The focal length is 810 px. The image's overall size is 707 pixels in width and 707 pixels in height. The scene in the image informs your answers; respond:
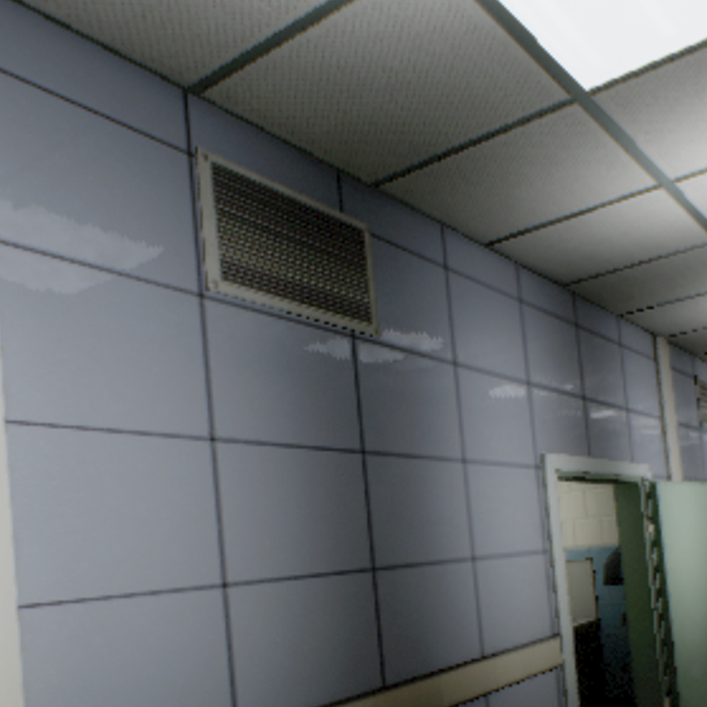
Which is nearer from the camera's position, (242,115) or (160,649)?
(160,649)

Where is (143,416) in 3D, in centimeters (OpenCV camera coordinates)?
(-64, 21, 253)

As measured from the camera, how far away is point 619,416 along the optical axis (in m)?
5.82

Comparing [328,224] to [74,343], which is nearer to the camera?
[74,343]

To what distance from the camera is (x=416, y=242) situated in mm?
4049

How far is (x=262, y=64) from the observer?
290cm

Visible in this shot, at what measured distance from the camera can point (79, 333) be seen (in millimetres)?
2439

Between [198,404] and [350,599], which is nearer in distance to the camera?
[198,404]

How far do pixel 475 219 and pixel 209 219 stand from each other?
1674 mm

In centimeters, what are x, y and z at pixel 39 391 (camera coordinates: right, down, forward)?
(-85, 13, 228)

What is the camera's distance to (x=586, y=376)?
5451 millimetres

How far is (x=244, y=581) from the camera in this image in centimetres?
267

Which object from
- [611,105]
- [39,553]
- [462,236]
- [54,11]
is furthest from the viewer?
[462,236]

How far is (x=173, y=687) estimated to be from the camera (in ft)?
7.70

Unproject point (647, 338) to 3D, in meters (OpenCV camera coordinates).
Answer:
(2.40, -0.08, 6.64)

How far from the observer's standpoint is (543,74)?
3.06 metres

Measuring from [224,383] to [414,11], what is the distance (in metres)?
1.29

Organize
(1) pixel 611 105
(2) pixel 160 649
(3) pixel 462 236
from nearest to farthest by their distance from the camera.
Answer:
(2) pixel 160 649 → (1) pixel 611 105 → (3) pixel 462 236

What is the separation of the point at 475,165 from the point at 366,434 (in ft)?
4.07

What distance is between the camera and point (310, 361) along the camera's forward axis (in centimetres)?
322

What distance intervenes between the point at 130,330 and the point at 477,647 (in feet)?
7.40

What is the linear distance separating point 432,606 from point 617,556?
3074 millimetres

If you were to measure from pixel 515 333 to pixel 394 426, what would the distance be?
1.44 metres
